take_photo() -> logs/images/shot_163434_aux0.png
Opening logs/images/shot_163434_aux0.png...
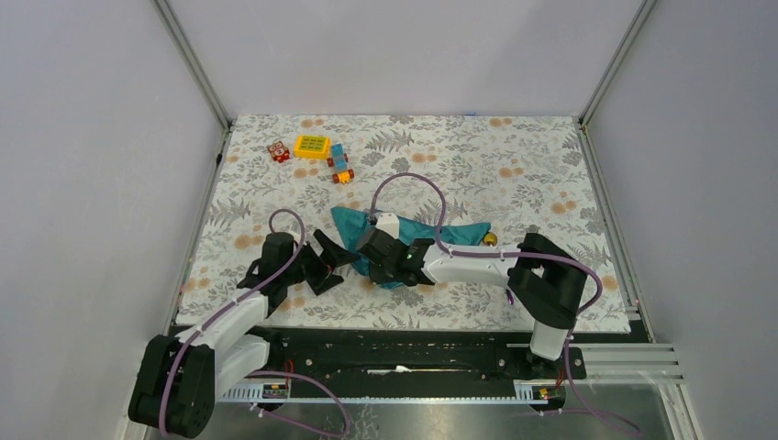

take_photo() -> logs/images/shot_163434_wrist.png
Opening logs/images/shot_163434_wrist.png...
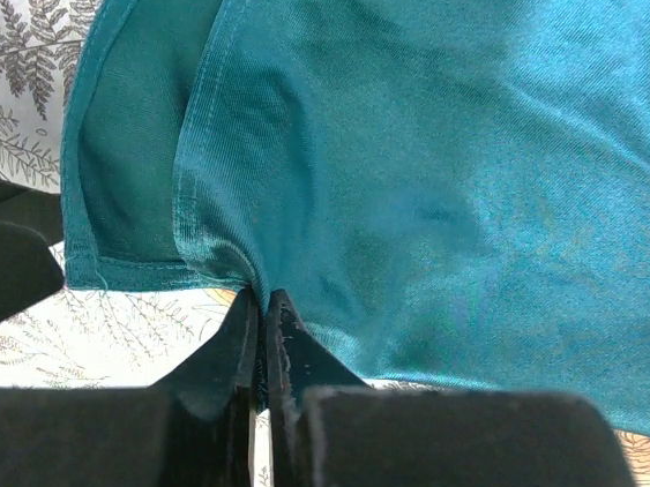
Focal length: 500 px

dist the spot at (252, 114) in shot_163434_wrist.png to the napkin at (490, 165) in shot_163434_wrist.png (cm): 7.7
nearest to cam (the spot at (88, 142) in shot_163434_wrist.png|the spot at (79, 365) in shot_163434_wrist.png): spot at (88, 142) in shot_163434_wrist.png
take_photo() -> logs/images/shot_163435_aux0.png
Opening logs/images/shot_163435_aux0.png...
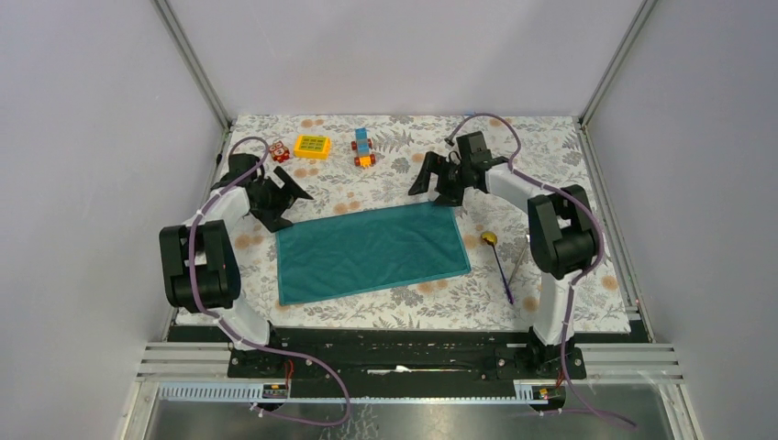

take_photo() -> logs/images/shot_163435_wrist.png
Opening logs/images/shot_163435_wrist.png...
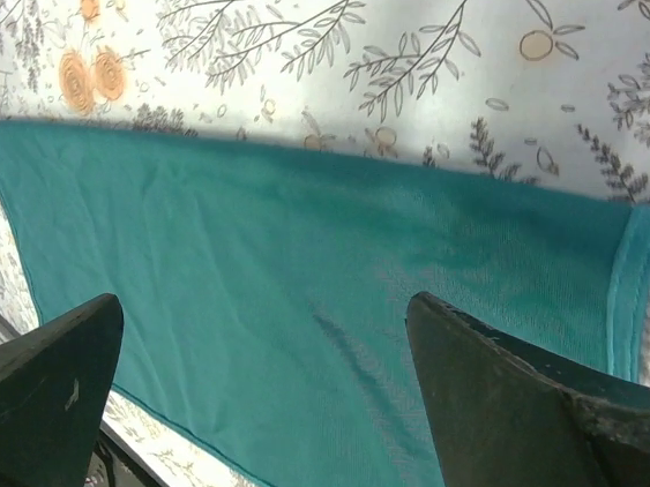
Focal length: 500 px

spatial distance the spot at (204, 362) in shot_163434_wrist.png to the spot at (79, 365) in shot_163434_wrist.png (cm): 15.8
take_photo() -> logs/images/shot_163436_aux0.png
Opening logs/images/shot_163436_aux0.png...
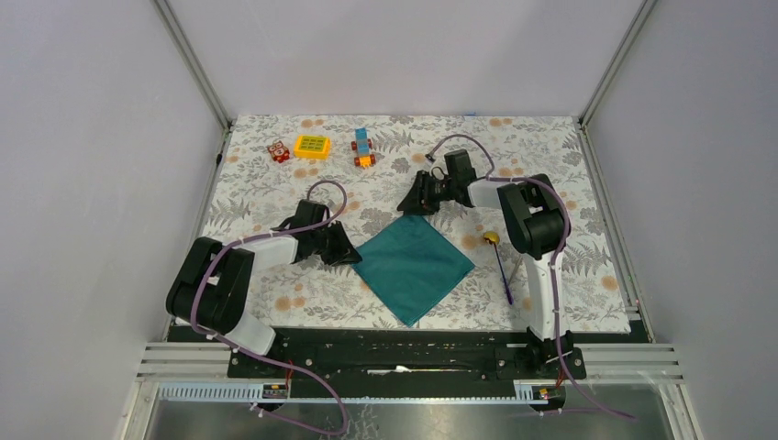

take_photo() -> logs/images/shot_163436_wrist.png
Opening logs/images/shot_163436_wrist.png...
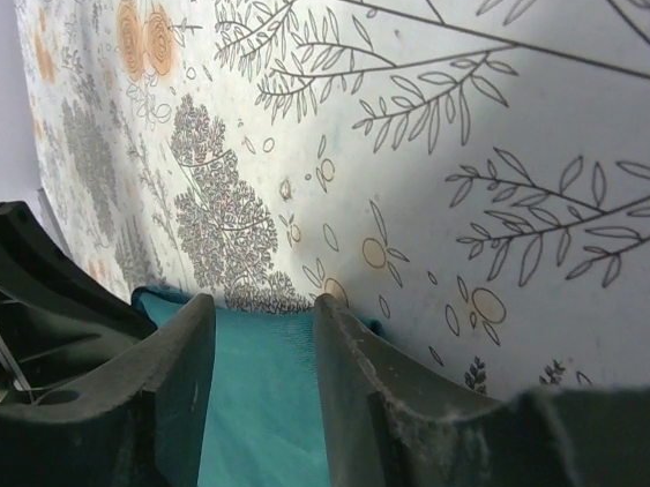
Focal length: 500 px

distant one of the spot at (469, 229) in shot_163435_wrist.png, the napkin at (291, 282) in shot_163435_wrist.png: napkin at (291, 282) in shot_163435_wrist.png
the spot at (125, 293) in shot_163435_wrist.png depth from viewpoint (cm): 34.7
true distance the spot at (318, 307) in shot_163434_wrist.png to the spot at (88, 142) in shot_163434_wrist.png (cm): 9.6
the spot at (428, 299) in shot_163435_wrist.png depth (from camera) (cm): 13.7
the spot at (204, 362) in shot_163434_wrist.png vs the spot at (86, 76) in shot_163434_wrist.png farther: spot at (86, 76) in shot_163434_wrist.png
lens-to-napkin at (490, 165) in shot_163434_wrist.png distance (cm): 16.0
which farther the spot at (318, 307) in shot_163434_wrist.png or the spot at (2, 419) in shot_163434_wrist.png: spot at (318, 307) in shot_163434_wrist.png
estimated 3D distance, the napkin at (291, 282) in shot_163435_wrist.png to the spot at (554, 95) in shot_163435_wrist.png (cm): 13.6
